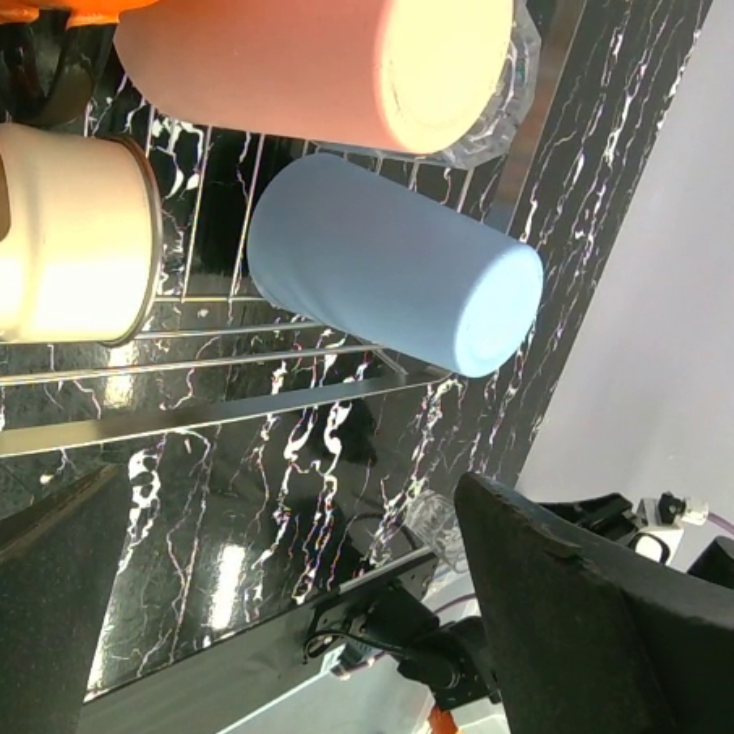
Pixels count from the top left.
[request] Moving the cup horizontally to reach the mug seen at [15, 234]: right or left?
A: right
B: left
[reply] B: left
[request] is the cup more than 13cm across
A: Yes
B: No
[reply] B: No
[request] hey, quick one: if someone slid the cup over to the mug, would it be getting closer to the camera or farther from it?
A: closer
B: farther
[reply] A: closer
